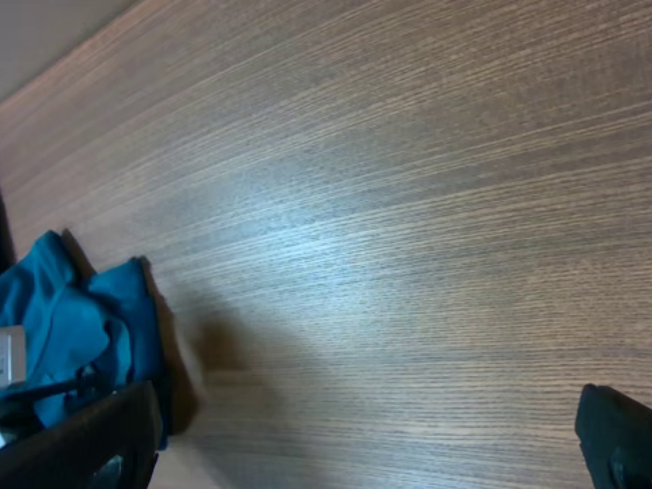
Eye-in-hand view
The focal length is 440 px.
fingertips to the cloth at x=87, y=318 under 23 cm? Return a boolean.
False

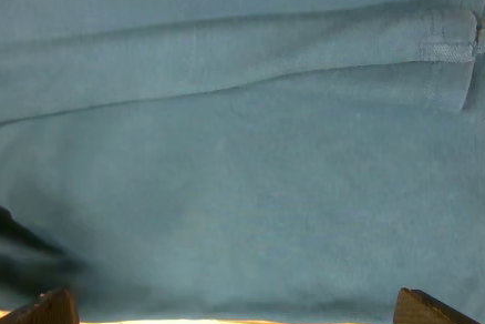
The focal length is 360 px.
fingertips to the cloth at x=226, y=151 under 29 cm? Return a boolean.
True

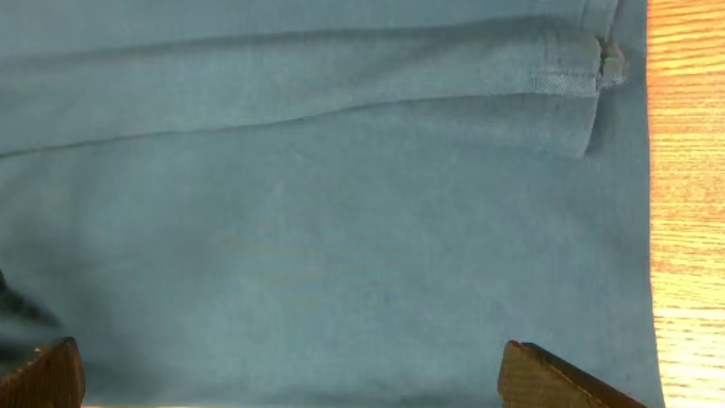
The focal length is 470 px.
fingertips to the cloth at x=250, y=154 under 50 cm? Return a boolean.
True

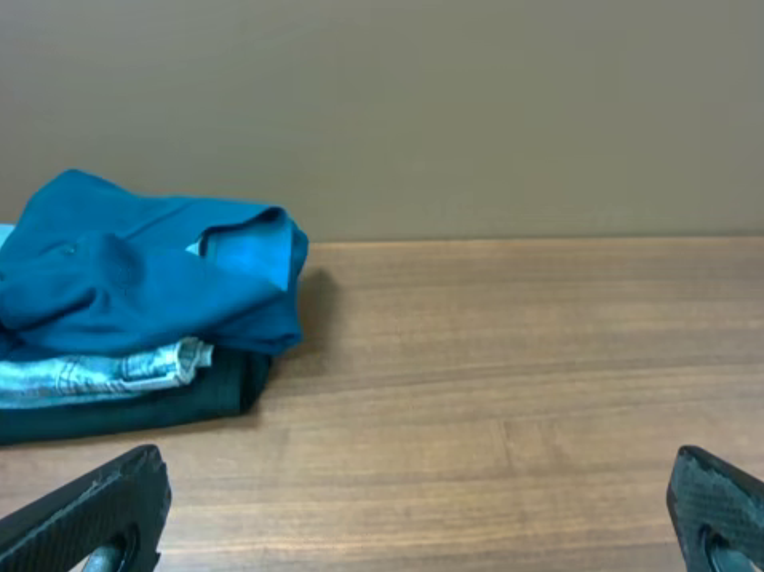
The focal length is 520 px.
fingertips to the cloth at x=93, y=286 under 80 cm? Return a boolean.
True

